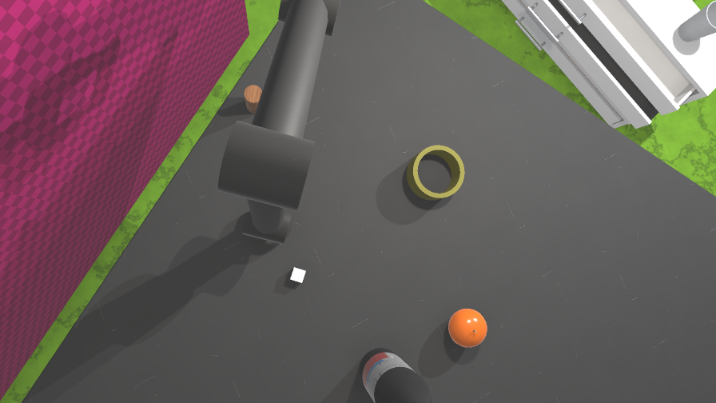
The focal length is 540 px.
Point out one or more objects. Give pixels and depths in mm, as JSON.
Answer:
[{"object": "cylinder", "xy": [252, 97], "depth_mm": 874}, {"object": "block", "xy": [297, 275], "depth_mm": 913}]

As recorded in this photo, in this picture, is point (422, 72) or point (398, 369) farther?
point (422, 72)

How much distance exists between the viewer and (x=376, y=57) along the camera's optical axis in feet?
3.234

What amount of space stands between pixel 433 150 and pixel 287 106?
1.737ft

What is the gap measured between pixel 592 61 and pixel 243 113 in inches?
44.40

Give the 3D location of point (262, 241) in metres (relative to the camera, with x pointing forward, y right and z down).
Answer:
(0.895, -0.158, 0.067)

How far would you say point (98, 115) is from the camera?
1093 mm

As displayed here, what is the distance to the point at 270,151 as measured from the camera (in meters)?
0.402

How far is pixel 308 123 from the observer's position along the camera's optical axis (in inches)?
37.70

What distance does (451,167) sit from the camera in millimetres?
982

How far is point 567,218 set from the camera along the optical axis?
3.328 ft

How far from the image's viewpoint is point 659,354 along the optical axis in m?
1.019

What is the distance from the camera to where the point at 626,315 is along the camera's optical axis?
39.99 inches

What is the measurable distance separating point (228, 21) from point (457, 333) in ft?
3.496

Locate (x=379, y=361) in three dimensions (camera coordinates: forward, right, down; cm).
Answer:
(85.1, 3.5, 25.2)

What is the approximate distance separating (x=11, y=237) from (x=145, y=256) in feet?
1.155

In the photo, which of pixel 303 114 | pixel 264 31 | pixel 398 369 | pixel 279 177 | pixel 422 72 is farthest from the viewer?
pixel 264 31

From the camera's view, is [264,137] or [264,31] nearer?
[264,137]
